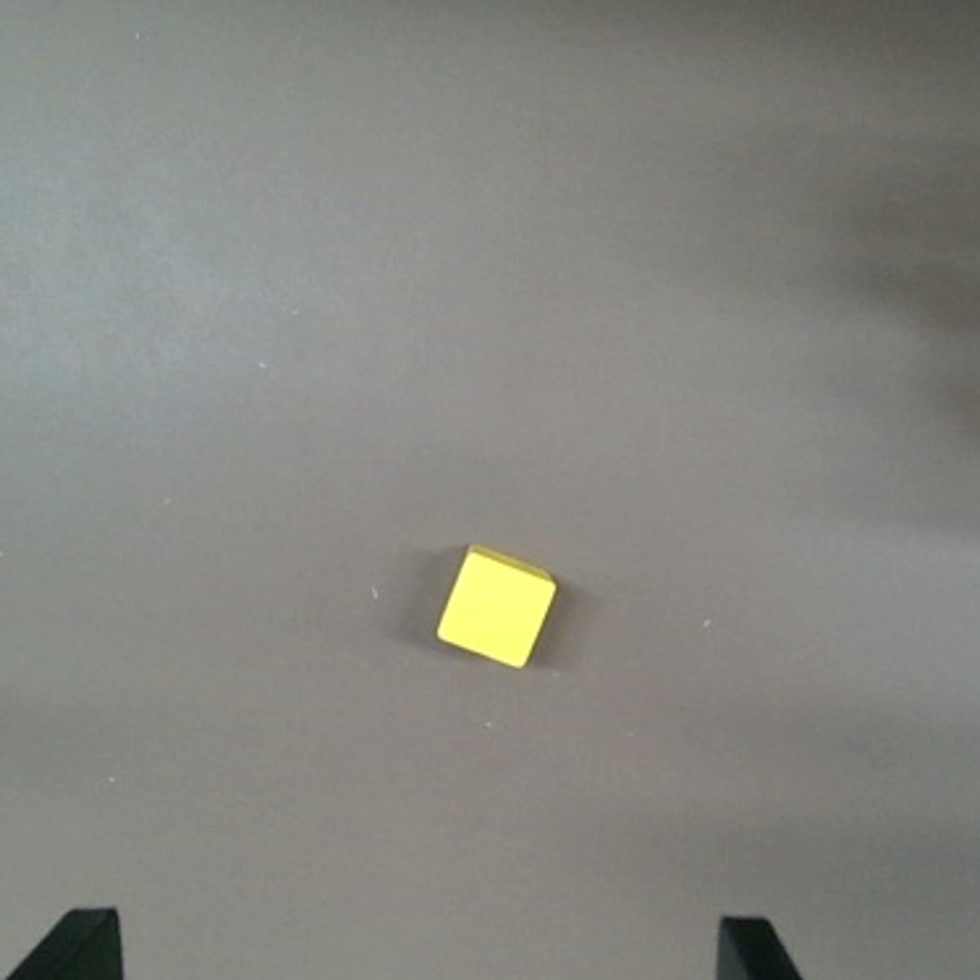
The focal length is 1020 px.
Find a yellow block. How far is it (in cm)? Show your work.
Position in the image: (499, 601)
Endpoints: (480, 654), (515, 559)
Size in pixels = sqrt((515 - 480)^2 + (654 - 559)^2) = 101 px
Physical size ≈ 5.5 cm
Distance = focal length * physical size / size in pixels = 1020 * 5.5 / 101 = 55.5 cm
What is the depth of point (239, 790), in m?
0.606
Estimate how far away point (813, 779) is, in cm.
59.8
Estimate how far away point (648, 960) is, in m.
0.615
